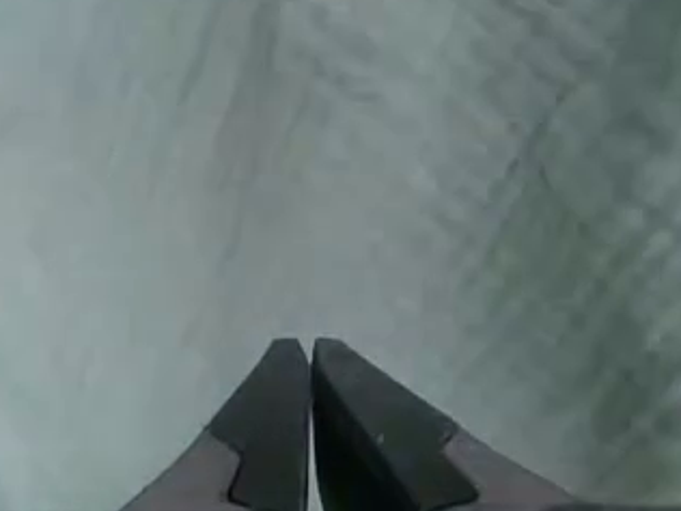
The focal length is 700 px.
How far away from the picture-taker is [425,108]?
0.133 metres

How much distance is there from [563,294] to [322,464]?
0.202ft

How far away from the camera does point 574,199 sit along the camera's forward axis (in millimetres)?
127

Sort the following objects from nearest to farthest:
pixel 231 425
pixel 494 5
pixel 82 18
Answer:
pixel 231 425 → pixel 494 5 → pixel 82 18

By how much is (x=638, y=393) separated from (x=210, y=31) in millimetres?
109

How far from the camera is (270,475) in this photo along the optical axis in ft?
0.204

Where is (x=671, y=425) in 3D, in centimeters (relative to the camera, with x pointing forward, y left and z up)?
(13.1, -5.7, -3.0)

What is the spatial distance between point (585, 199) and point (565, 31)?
0.093ft

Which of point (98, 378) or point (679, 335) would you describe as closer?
point (679, 335)

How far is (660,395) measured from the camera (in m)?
0.130

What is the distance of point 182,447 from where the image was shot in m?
0.174

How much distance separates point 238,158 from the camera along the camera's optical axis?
5.84 inches

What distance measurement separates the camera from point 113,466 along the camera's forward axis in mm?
187

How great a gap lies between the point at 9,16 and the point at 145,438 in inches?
4.47

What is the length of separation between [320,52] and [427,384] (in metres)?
0.071

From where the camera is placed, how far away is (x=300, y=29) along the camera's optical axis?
13.8cm

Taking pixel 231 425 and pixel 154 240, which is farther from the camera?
pixel 154 240

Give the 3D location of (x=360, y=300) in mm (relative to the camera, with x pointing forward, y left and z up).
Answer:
(150, -4, -10)

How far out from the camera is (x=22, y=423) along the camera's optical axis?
19.9cm

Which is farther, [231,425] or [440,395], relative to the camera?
[440,395]

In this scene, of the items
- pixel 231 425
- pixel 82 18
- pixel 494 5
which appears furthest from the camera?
pixel 82 18

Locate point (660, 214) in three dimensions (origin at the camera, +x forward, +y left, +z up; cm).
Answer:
(12.2, -5.2, 0.7)

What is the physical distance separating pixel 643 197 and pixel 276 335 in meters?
0.077
